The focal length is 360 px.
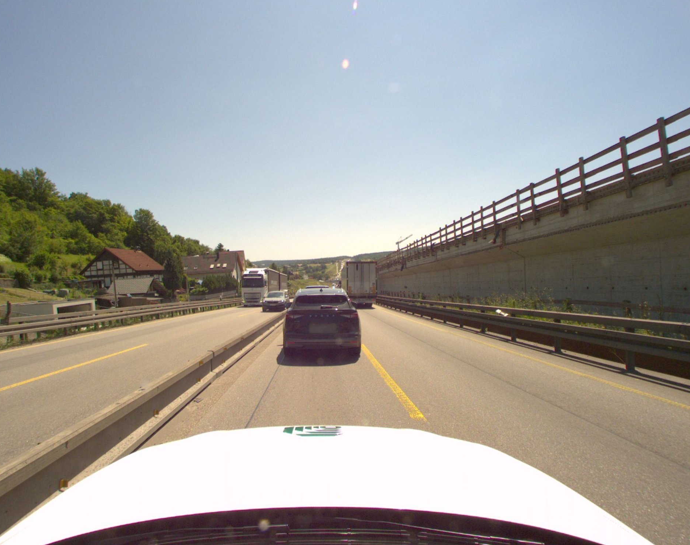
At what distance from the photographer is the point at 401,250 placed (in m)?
38.4

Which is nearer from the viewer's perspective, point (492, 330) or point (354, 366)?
point (354, 366)

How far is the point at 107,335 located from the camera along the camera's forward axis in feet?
41.4

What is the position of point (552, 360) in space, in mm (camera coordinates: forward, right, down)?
(7891, 4276, 1839)

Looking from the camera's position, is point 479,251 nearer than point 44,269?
Yes

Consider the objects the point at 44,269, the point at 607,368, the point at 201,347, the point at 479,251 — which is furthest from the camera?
the point at 44,269

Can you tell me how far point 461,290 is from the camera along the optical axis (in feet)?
85.9

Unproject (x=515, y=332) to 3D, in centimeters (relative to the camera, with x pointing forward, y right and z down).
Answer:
(1253, 561, 201)

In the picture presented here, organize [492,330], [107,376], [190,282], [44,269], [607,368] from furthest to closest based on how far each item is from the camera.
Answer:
[190,282] → [44,269] → [492,330] → [607,368] → [107,376]

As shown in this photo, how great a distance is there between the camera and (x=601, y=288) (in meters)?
13.7

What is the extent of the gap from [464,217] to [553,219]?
781cm

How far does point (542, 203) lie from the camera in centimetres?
1498

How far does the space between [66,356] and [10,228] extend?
235 feet

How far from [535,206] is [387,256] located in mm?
32436

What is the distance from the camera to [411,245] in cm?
3482

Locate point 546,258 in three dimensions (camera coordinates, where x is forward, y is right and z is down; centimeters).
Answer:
(1663, 865, -55)

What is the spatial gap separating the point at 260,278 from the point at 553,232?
1081 inches

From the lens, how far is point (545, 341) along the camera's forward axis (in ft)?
35.9

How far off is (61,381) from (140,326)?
437 inches

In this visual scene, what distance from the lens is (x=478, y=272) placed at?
2335 centimetres

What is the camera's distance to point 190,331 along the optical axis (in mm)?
13771

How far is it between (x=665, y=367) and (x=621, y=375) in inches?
62.4

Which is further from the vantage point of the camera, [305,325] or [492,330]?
[492,330]
